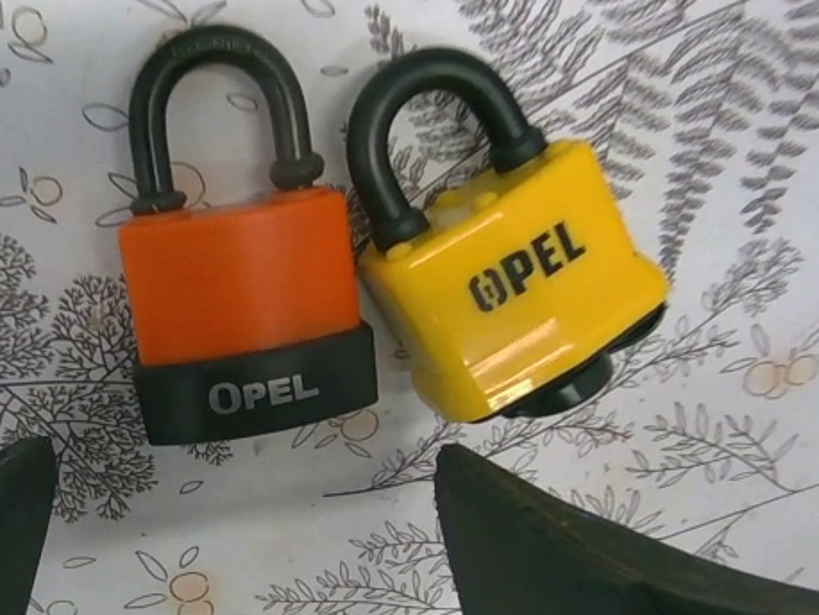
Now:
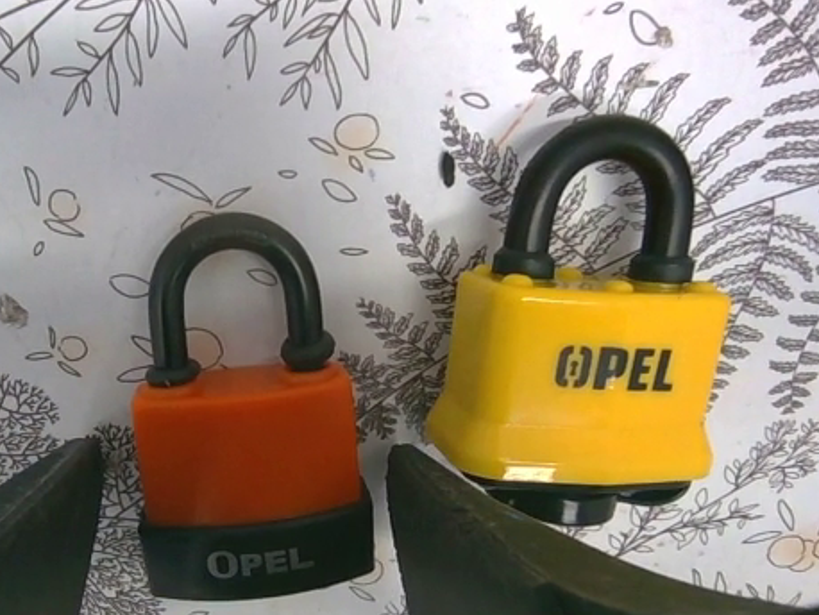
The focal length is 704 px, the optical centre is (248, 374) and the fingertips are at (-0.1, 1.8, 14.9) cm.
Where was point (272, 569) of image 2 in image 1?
[276, 399]
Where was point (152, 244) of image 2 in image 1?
[126, 69]
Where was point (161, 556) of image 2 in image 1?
[159, 399]
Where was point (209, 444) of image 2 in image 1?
[201, 269]
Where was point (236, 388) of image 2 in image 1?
[225, 211]
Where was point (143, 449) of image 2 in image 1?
[133, 283]
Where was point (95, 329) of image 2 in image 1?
[70, 168]
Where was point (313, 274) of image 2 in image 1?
[298, 87]
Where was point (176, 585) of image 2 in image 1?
[176, 430]
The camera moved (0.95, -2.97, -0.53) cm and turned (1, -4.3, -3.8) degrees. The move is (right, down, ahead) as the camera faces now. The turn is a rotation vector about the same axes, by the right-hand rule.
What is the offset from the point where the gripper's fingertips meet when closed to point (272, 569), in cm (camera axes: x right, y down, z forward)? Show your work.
Match in image 1: (276, 399)
Lens distortion: small
Without the rotation = (276, 399) rotated by (-1, 4.3, 3.8) degrees = (327, 415)
Parallax in y = 415 - 569 = -154 px
Pixels from centre = 415 - 374 = 41 px
Depth = (focal length × move down - pixels from centre × move ahead) / parallax = (704 × (-2.97) - 41 × (-0.53)) / (-154) = (-2090.88 - (-21.73)) / (-154) = -2069.15 / (-154) = 13.4 cm
Right of the camera = (x - centre x) × depth / focal length = (272 - 248) × 13.4 / 704 = 0.5 cm
Down from the camera = (y - centre y) × depth / focal length = (569 - 374) × 13.4 / 704 = 3.7 cm
Offset = (right, down, depth) - fingertips = (0.5, 3.7, 13.4) - (-0.1, 1.8, 14.9) = (0.6, 1.9, -1.5) cm
Between the fingers? yes
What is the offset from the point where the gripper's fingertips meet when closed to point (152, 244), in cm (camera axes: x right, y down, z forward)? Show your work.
Match in image 1: (126, 69)
Lens distortion: small
Without the rotation = (126, 69) rotated by (-1, 4.3, 3.8) degrees = (200, 81)
Parallax in y = 81 - 244 = -163 px
Pixels from centre = 81 - 374 = -293 px
Depth = (focal length × move down - pixels from centre × move ahead) / parallax = (704 × (-2.97) - (-293) × (-0.53)) / (-163) = (-2090.88 - 155.29) / (-163) = -2246.17 / (-163) = 13.8 cm
Right of the camera = (x - centre x) × depth / focal length = (152 - 248) × 13.8 / 704 = -1.9 cm
Down from the camera = (y - centre y) × depth / focal length = (244 - 374) × 13.8 / 704 = -2.5 cm
Offset = (right, down, depth) - fingertips = (-1.9, -2.5, 13.8) - (-0.1, 1.8, 14.9) = (-1.8, -4.3, -1.1) cm
Between the fingers? no
